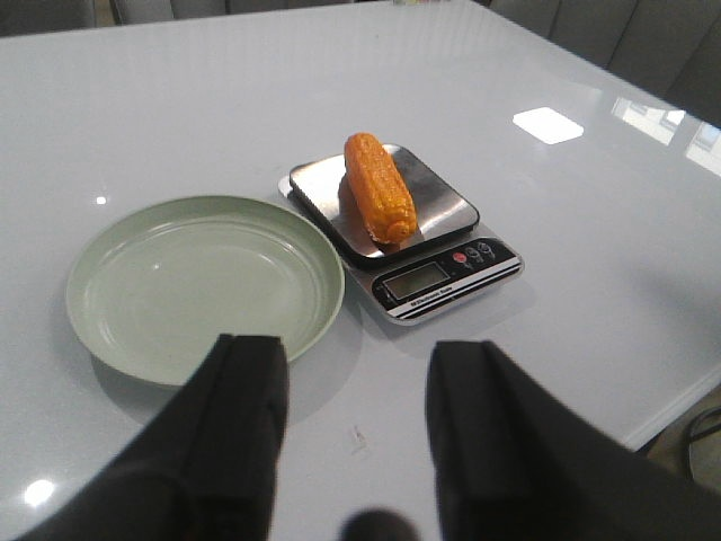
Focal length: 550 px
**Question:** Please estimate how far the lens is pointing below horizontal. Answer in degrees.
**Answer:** 44°

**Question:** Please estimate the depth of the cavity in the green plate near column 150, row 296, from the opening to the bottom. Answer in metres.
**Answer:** 0.02 meters

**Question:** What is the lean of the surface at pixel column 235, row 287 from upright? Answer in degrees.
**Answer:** 89°

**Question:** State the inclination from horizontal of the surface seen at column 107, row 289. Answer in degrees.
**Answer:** 20°

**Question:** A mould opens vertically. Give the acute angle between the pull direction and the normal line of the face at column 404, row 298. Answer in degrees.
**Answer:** 2°

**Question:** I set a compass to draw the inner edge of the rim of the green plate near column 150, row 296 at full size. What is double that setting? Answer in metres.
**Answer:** 0.18 meters

